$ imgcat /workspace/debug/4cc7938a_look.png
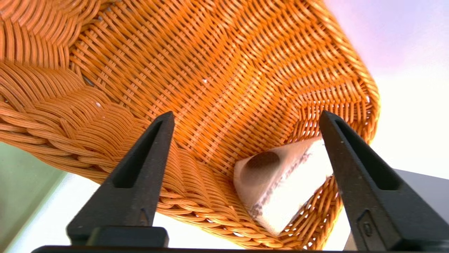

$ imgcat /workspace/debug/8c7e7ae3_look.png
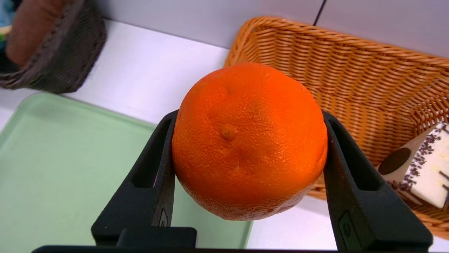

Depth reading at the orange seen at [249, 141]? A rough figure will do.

8 centimetres

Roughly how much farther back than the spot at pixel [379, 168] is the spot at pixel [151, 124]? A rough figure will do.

7 centimetres

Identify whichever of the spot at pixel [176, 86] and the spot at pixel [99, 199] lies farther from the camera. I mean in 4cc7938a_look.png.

the spot at pixel [176, 86]

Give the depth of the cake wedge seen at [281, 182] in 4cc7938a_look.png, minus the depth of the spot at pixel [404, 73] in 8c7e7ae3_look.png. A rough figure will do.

-10 centimetres

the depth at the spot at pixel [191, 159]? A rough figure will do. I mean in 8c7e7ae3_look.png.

9 centimetres

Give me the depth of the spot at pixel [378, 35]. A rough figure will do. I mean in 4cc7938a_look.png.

20 centimetres

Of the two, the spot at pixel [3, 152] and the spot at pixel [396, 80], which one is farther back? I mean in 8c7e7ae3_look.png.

the spot at pixel [3, 152]

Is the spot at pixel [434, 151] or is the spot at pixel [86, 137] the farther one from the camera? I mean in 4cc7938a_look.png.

the spot at pixel [434, 151]

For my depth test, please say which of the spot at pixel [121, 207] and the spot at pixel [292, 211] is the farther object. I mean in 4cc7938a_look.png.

the spot at pixel [292, 211]

